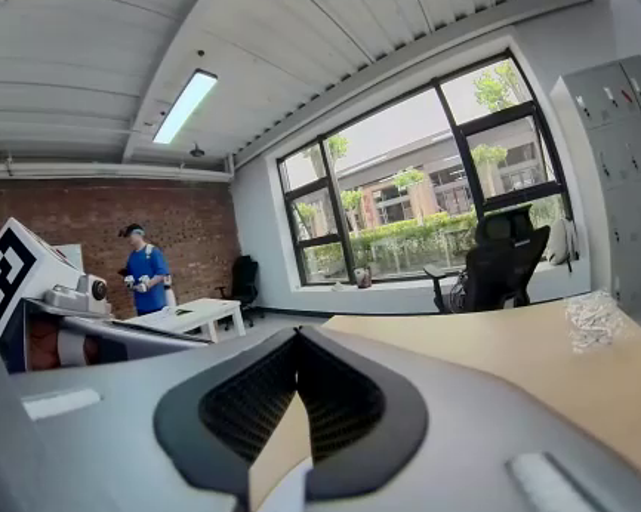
Of the two, the spot at pixel column 361, row 228 and the spot at pixel column 316, row 79, the farther is the spot at pixel column 361, row 228.
Seen from the camera, the spot at pixel column 363, row 185 lies at a depth of 2.8 m.
The actual distance between the spot at pixel column 361, row 228 and the spot at pixel column 221, row 284 is close to 2.5 m.
In this photo, of the spot at pixel column 347, row 39 and the spot at pixel column 277, row 24, the one closer to the camera is the spot at pixel column 277, row 24.
From the lens, the spot at pixel column 274, row 299 is about 3.6 m away.
The spot at pixel column 221, row 284 lies at roughly 3.6 m from the camera.
